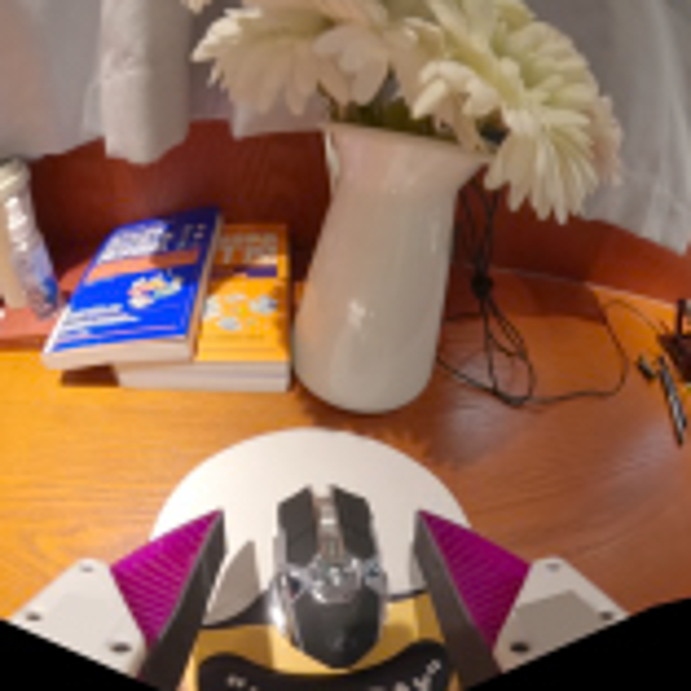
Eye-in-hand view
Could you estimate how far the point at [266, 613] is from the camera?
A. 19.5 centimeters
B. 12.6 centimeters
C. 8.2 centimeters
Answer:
A
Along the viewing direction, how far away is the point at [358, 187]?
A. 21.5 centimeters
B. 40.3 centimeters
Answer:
A
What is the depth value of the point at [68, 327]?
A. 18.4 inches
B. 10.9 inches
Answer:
B
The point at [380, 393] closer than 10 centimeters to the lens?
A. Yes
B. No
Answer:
B
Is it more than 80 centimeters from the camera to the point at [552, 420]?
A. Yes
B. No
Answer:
B
